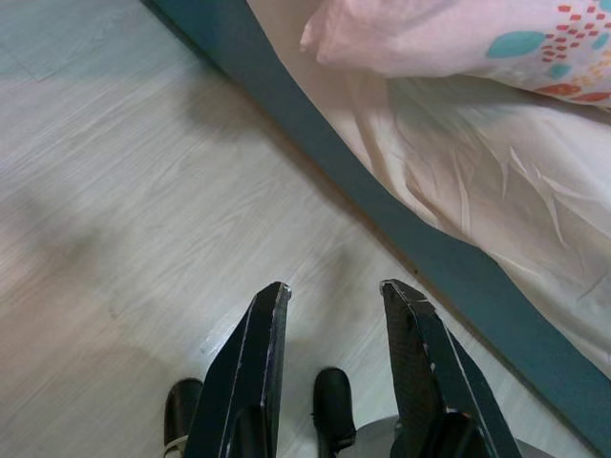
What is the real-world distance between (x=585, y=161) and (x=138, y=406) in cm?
68.2

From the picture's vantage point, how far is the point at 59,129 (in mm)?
659

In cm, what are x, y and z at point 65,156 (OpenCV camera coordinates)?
(-40.3, -11.3, 65.0)

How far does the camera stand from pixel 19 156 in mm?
629

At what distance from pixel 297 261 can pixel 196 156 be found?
0.273 meters

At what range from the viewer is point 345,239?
0.768m

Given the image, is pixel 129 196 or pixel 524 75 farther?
pixel 129 196

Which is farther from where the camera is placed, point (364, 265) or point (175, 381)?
point (364, 265)

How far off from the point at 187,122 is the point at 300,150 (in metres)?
0.224

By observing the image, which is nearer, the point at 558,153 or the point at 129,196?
the point at 558,153

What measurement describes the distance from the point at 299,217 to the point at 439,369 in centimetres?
67.8

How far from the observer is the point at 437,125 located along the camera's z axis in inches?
18.47

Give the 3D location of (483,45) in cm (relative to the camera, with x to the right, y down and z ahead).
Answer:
(13.3, -13.3, 28.4)

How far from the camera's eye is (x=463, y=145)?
46.4 cm

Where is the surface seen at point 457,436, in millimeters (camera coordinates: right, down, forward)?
(27, 38, 67)

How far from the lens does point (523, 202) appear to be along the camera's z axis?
18.35 inches

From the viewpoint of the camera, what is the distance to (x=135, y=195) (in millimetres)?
668

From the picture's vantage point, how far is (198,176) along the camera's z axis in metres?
0.710

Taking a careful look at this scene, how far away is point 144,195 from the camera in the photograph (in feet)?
2.207

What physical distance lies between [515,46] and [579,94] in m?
0.124

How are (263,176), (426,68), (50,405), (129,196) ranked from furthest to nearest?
(263,176)
(129,196)
(50,405)
(426,68)

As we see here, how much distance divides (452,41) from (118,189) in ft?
1.890

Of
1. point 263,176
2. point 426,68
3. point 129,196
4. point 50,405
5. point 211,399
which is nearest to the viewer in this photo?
point 211,399
